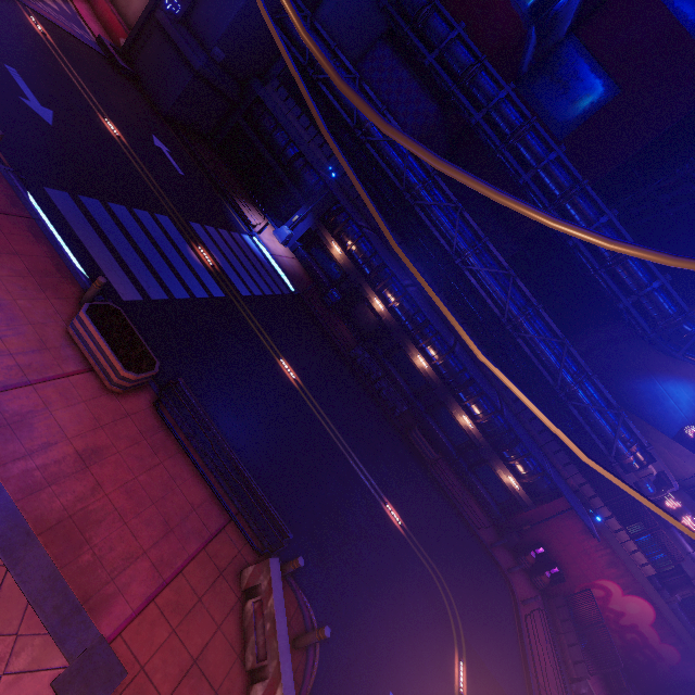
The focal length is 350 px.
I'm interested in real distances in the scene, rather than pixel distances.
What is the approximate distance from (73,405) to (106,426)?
0.81 metres

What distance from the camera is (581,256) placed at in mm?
22812

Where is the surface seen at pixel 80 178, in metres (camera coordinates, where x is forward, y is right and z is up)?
(12.70, -9.74, 6.17)

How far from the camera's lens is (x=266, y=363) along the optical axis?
48.7 ft

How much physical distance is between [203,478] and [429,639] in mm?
10218

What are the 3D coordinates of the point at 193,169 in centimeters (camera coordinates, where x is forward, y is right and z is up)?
(2127, -940, 1087)

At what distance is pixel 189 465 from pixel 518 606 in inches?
809

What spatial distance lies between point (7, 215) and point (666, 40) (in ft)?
139

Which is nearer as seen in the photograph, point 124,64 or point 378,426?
point 378,426

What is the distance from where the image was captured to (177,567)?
7.34m

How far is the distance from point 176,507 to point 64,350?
4574mm

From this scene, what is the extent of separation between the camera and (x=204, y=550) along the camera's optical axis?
26.2ft

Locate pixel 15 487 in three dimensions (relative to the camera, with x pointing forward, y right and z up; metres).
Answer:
(6.12, -5.85, -2.46)

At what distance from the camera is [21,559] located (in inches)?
222

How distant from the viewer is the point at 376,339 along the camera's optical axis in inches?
1001

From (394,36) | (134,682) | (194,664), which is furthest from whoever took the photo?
(394,36)

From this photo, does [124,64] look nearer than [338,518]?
No

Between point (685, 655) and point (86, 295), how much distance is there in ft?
123

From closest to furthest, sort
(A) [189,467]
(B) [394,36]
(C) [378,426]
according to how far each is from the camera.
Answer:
1. (A) [189,467]
2. (C) [378,426]
3. (B) [394,36]

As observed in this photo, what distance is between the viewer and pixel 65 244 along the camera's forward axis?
1030cm

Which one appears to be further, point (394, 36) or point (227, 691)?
point (394, 36)

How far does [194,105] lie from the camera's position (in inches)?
910

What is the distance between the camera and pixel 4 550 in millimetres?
5559
